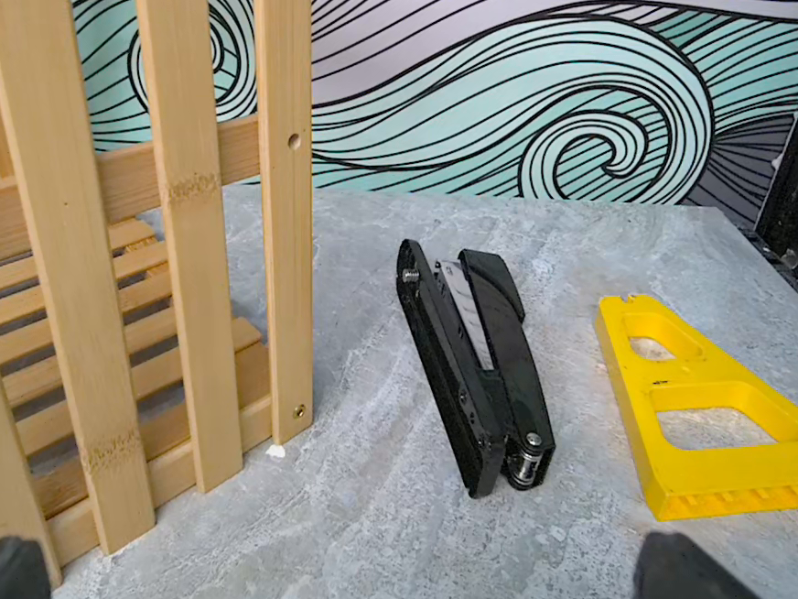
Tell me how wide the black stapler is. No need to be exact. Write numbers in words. two inches
